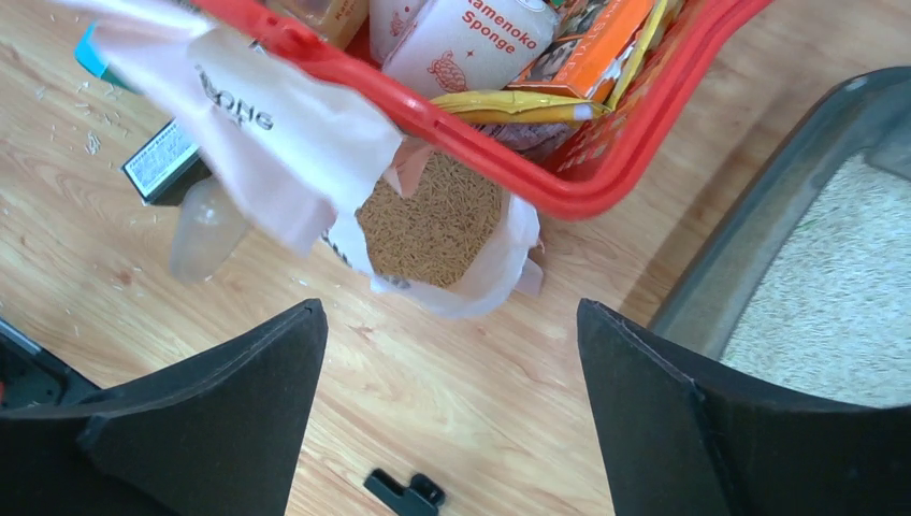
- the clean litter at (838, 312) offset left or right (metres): 0.313 right
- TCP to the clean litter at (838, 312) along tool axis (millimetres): 117
